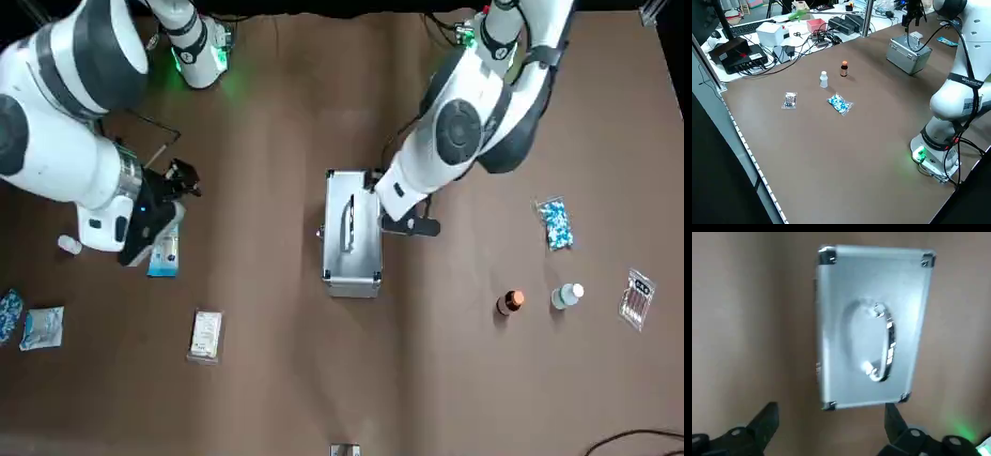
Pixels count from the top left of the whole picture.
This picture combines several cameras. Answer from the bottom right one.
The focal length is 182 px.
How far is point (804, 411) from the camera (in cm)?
47.8
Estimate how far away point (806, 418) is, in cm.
48.7
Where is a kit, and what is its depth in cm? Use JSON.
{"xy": [872, 325], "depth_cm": 25.9}
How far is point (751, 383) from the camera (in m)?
0.424
